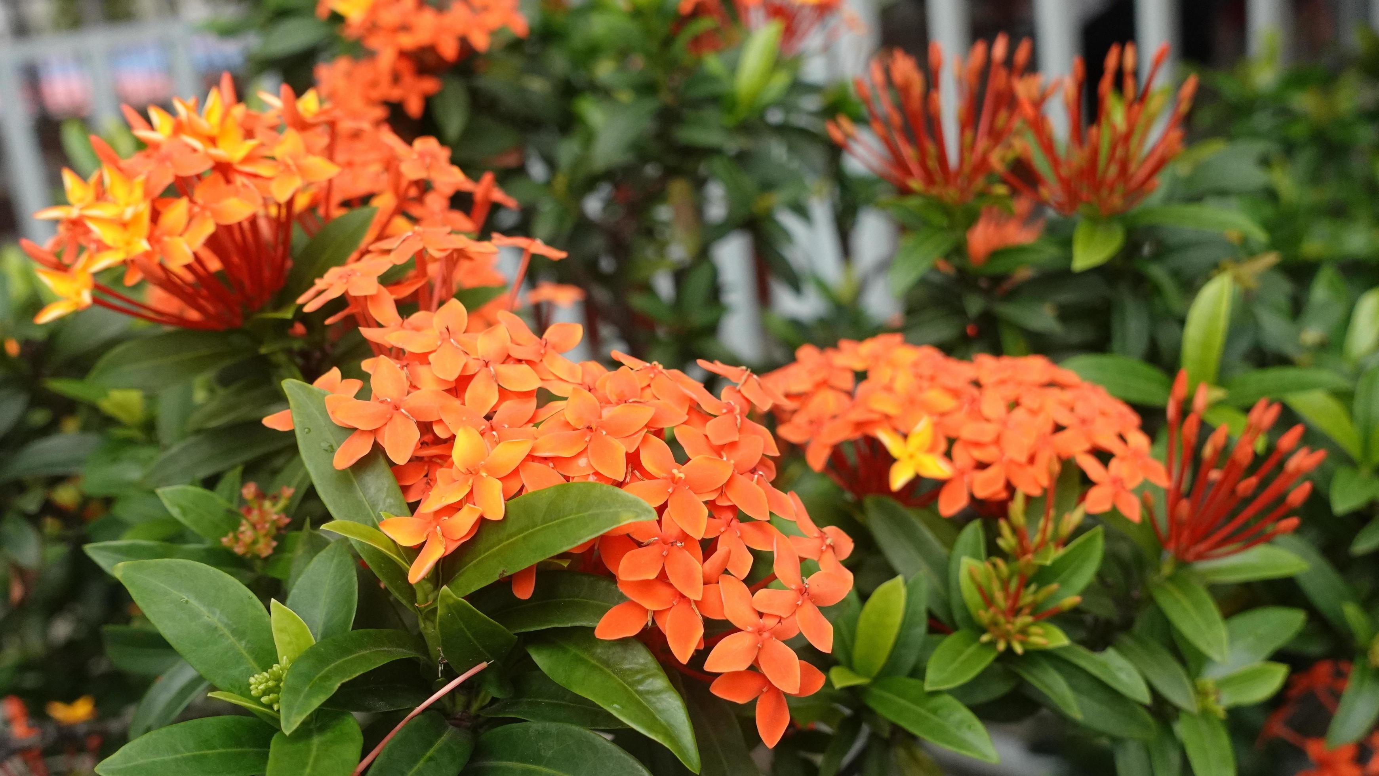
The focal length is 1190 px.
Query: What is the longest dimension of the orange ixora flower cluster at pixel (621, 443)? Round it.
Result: 0.10 m.
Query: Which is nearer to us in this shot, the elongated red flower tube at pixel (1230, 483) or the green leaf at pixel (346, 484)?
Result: The green leaf, I think.
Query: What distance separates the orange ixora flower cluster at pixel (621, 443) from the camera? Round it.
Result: The camera is 0.21 m from the orange ixora flower cluster at pixel (621, 443).
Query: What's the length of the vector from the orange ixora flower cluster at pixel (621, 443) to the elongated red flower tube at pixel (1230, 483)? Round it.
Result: approx 0.14 m
